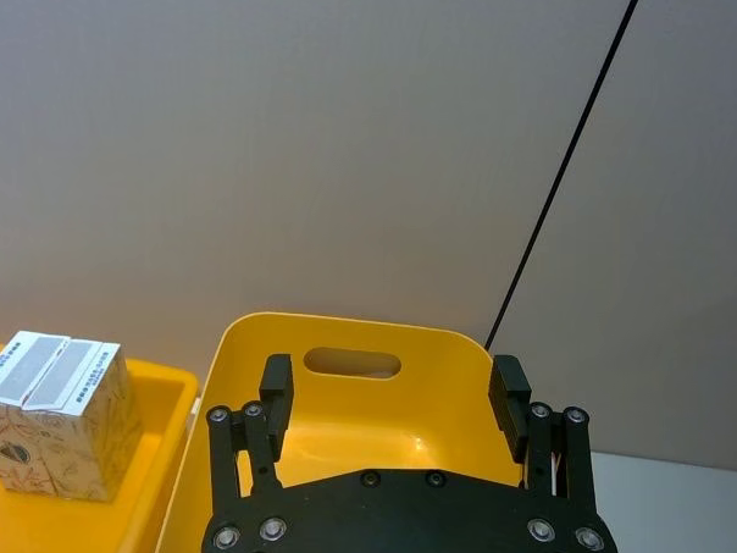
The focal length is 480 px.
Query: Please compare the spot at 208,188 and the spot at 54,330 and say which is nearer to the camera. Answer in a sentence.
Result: Of the spot at 208,188 and the spot at 54,330, the lower depth value goes to the spot at 208,188.
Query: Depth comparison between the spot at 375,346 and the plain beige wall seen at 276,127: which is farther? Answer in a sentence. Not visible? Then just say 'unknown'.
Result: Looking at the spot at 375,346 and the plain beige wall seen at 276,127, the one further back is the spot at 375,346.
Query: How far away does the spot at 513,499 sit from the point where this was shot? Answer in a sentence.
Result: The spot at 513,499 appears at a camera distance of 11.6 centimeters.
